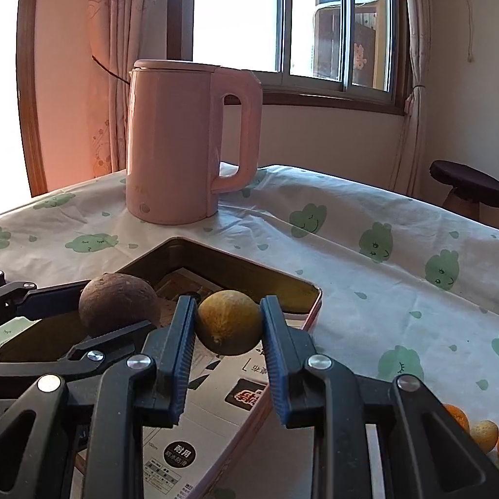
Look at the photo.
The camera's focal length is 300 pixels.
Query: Estimate depth: the pink kettle at (x=176, y=98).
Result: 33.8 cm from the camera.
Query: Estimate depth: the brown fruit at (x=228, y=323).
Result: 10.3 cm from the camera.
Query: How wide is the brown fruit at (x=228, y=323), for grasping purposes?
Result: Approximately 2.5 cm.
Query: What distance is there between the brown fruit at (x=228, y=323) and the pink kettle at (x=176, y=98)?
Result: Somewhere around 30.8 cm.
